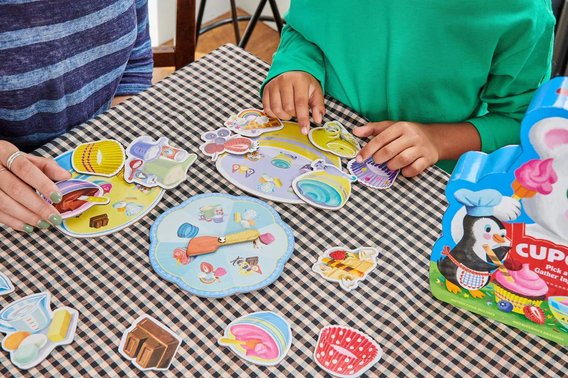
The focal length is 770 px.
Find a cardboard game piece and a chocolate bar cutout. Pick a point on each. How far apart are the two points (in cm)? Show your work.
Cardboard game piece: at (226, 258), depth ~ 82.2 cm
Chocolate bar cutout: at (154, 346), depth ~ 75.1 cm
Difference in the image plane ~ 10.4 cm
Depth difference = 82.2 - 75.1 = 7.1 cm
Total distance = sqrt(difference in the image plane**2 + depth difference**2) = sqrt(10.4**2 + 7.1**2) = 12.6 cm
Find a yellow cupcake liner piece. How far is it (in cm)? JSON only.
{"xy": [98, 158], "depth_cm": 90.7}
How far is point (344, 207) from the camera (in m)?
0.887
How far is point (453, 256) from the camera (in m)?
0.795
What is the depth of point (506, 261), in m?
0.770
